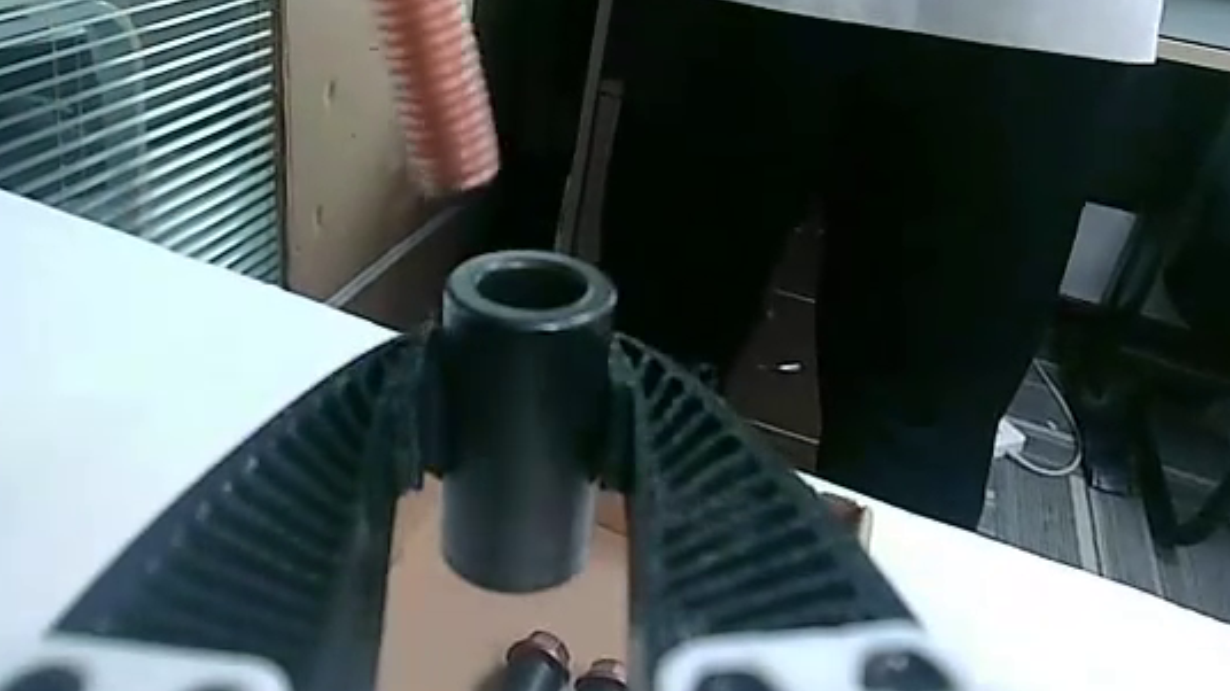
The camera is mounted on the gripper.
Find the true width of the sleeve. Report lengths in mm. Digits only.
22
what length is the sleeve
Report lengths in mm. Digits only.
47
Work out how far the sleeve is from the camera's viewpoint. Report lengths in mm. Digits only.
127
